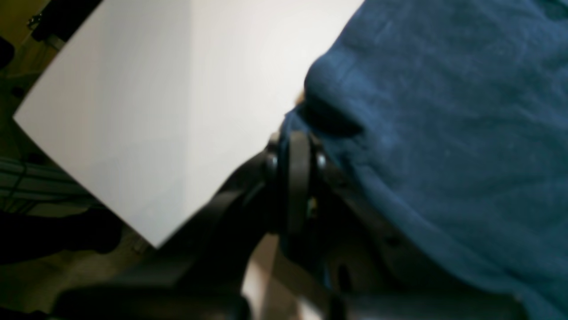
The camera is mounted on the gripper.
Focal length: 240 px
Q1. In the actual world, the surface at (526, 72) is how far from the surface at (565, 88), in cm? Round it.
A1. 2

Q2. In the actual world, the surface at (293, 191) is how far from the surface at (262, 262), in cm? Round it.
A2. 6

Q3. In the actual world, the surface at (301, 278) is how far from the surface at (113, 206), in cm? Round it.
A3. 13

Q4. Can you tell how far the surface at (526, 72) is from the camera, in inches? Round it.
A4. 6

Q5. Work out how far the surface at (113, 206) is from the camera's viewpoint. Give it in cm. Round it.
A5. 15

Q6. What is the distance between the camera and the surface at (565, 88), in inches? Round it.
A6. 5

